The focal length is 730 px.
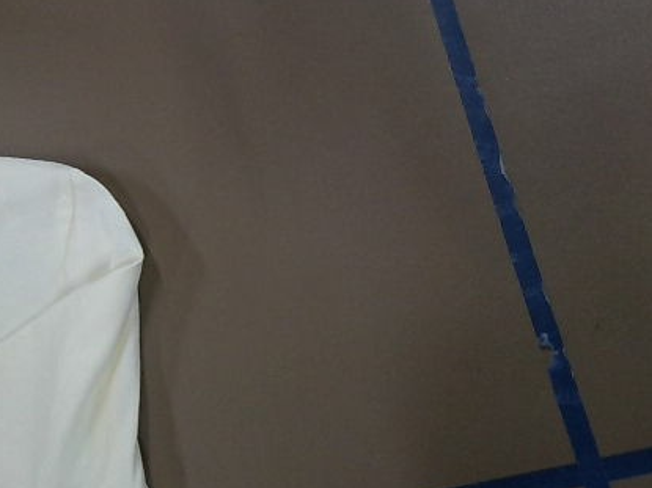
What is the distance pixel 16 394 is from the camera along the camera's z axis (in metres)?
0.420

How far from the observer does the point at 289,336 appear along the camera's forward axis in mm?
361

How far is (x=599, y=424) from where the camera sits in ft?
1.011

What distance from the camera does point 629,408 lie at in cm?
30.4

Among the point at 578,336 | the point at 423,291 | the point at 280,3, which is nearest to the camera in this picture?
the point at 578,336

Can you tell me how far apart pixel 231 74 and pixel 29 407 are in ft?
0.713

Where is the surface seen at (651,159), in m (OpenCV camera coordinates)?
(0.136, -0.035, 0.299)

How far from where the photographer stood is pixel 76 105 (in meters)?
0.410

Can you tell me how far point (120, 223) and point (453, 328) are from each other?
0.608 ft

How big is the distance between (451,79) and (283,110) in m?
0.086

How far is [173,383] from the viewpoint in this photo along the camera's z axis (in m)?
0.386

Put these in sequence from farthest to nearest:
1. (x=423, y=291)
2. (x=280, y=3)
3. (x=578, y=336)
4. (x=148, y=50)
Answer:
(x=148, y=50), (x=280, y=3), (x=423, y=291), (x=578, y=336)

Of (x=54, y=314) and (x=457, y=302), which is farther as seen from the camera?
(x=54, y=314)

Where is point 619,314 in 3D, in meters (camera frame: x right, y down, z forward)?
(0.123, 0.030, 0.305)

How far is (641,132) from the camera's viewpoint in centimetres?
30.1

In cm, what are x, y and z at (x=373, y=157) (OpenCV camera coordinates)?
(2.3, -4.1, 34.5)

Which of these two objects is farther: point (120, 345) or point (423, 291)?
point (120, 345)

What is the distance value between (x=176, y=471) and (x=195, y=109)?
18.8 cm

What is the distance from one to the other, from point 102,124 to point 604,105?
10.31 inches

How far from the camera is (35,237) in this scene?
0.419 m

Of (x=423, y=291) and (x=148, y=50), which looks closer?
(x=423, y=291)

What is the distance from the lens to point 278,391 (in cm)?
36.3

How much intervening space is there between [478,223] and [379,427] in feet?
0.346
